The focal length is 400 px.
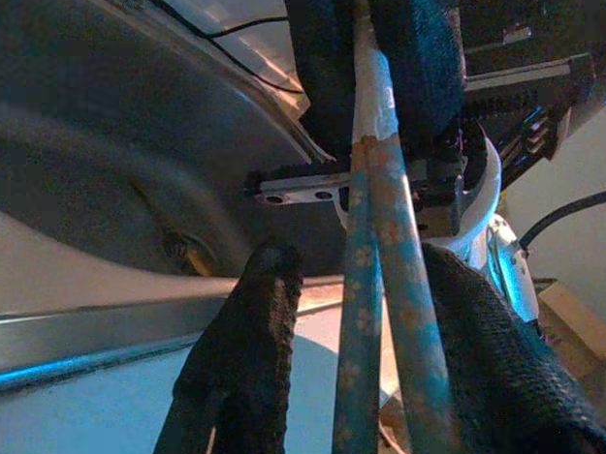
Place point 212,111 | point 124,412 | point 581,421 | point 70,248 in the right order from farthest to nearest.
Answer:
point 212,111 > point 70,248 > point 124,412 > point 581,421

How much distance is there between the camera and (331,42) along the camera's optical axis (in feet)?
0.275

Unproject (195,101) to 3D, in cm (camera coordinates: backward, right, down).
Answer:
(-55.0, -15.0, -17.6)

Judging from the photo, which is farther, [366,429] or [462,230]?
[462,230]

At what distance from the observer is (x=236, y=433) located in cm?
5.9

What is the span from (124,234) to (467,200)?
427mm

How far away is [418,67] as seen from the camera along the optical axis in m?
0.085

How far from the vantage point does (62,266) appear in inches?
5.69

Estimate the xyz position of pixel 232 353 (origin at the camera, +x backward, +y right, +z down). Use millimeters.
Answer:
(-65, -12, 21)

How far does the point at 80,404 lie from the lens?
0.121 meters

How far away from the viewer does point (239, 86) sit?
57.8cm

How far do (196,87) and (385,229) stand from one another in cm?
53.3

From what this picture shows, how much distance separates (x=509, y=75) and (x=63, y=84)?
18.62 inches

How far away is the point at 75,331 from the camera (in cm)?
13.0

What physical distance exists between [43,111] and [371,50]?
1.571ft

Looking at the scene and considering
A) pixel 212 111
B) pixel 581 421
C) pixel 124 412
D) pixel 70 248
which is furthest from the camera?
pixel 212 111

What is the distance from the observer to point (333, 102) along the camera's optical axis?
10.0 centimetres

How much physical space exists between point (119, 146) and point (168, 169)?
79 mm

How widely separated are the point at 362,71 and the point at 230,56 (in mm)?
614

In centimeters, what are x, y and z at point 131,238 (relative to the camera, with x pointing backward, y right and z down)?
(-47.3, -20.6, 1.4)

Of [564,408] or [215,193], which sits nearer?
[564,408]

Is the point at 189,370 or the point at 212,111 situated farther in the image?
the point at 212,111

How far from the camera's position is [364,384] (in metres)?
0.063
